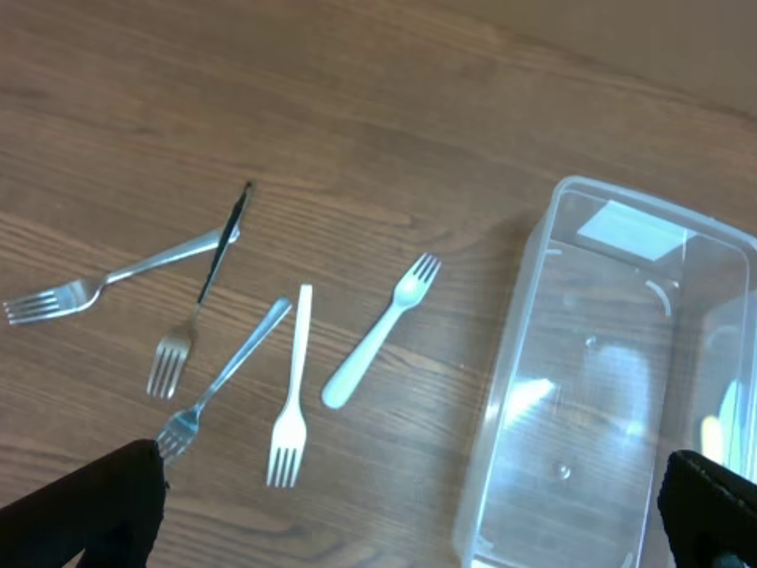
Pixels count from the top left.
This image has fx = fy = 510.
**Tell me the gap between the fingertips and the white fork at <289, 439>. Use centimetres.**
35.2

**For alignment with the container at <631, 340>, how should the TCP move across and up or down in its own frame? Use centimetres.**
right: 20.5 and down: 18.7

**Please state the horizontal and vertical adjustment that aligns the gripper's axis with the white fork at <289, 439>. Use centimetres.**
left: 10.3 and down: 22.6

